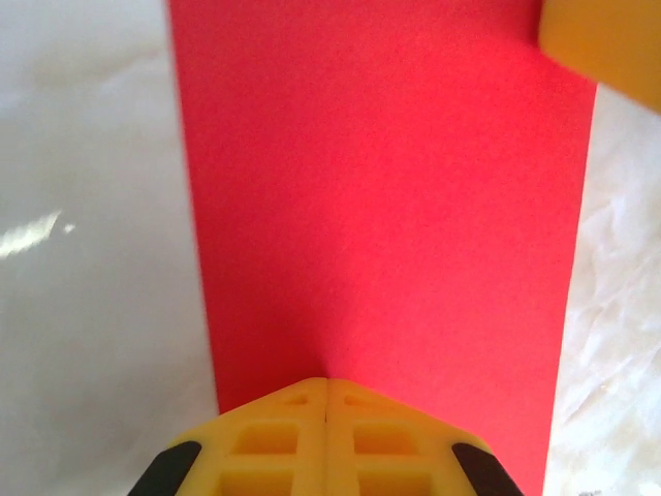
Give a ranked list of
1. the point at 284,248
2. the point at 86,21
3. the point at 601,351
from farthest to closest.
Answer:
the point at 601,351 → the point at 284,248 → the point at 86,21

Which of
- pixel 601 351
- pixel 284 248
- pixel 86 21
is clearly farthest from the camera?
pixel 601 351

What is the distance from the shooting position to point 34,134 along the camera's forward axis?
0.06 metres

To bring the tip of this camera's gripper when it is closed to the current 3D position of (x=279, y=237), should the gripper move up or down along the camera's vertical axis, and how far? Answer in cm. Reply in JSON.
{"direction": "up", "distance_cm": 3.7}

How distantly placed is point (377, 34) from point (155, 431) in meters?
0.09

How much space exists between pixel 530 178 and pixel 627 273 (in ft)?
0.18

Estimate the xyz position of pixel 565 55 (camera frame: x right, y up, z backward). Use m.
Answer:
(0.051, 0.041, -0.084)

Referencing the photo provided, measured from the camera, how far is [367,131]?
8.4cm

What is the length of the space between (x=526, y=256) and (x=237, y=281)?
0.08m

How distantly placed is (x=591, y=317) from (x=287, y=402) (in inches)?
4.01

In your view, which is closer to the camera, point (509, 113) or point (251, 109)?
point (251, 109)

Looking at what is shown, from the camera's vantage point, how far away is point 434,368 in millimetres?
107

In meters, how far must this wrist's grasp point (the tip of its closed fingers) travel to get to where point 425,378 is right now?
0.03

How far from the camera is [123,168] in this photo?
0.228ft

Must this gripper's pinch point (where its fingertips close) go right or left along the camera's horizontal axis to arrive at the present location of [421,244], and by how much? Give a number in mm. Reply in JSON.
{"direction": "right", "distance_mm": 22}

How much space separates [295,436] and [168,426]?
32 mm

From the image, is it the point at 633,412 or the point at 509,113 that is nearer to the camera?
the point at 509,113

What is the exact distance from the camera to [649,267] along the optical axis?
0.13m

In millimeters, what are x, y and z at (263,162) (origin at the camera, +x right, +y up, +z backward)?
(-11, 17, -78)

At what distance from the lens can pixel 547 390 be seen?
127mm

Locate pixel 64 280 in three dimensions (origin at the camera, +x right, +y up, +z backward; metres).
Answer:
(-0.046, -0.005, -0.071)

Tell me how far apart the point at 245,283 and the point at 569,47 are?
0.08 m

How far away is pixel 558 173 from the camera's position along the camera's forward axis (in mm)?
105

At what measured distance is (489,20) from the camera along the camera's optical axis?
8.7cm

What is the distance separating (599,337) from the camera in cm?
12.9

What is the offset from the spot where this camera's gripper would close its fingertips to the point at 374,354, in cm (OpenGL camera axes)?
(1.2, 0.9, -0.5)

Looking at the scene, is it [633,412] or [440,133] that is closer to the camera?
[440,133]
